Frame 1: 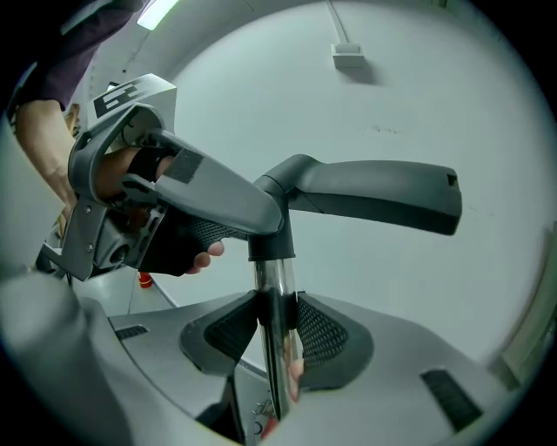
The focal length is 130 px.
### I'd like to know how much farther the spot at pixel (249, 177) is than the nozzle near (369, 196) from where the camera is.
Roughly 29.0 centimetres

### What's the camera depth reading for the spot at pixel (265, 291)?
Roughly 8.1 centimetres

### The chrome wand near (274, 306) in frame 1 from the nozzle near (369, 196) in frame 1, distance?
Roughly 9.9 centimetres

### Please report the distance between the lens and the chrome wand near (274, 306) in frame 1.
Roughly 7.8 centimetres

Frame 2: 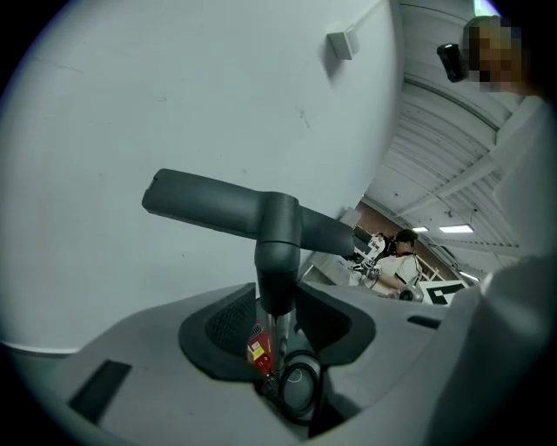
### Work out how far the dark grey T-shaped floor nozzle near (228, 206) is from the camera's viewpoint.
Roughly 8.5 centimetres

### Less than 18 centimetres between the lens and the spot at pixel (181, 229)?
Nope

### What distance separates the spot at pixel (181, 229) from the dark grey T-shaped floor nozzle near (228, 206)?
Roughly 22.0 centimetres

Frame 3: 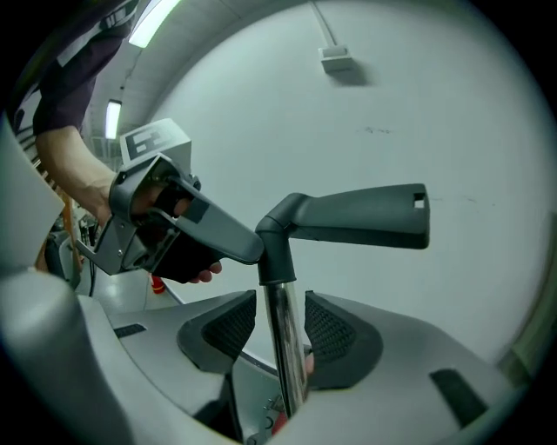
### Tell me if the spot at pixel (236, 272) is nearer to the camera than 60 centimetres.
Yep

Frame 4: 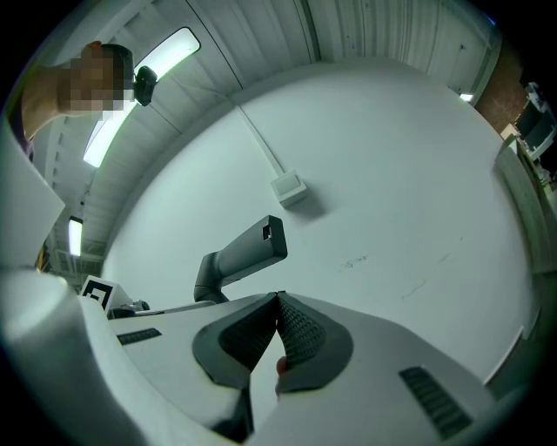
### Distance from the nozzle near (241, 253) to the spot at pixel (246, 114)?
Roughly 87.0 centimetres

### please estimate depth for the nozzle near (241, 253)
Roughly 13.1 centimetres

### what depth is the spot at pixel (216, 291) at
Roughly 15.3 centimetres

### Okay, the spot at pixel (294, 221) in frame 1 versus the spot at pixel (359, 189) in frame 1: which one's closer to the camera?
The spot at pixel (359, 189) in frame 1

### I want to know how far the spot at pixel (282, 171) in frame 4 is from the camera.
Roughly 43.5 centimetres

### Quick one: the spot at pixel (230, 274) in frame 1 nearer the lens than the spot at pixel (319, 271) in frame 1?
Nope

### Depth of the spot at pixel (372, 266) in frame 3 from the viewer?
Roughly 27.3 centimetres

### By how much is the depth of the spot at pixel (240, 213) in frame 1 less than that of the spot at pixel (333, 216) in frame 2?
94.5 centimetres

